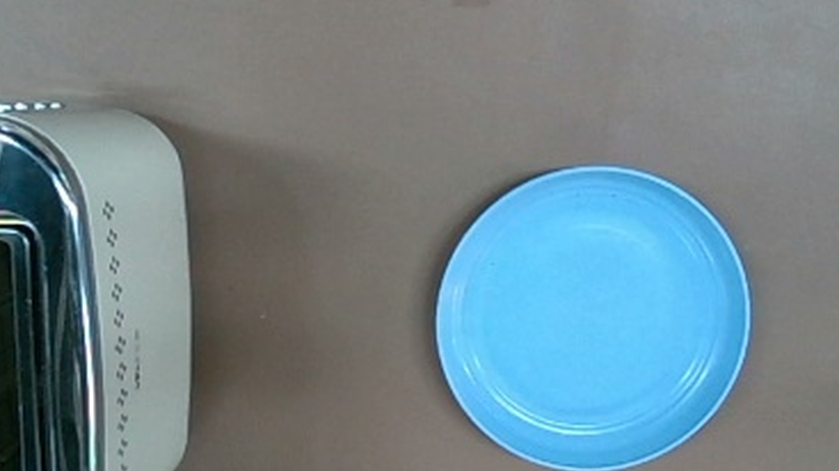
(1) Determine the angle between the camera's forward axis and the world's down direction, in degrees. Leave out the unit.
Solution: 9
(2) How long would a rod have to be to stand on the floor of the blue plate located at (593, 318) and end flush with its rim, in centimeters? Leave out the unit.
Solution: 1.4
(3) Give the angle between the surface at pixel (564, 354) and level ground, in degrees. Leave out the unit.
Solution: 1
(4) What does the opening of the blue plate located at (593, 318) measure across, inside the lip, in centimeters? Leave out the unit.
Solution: 18.5
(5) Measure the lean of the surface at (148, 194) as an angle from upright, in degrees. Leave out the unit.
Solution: 0
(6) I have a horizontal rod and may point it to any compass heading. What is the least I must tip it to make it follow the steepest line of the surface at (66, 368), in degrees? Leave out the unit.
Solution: 7
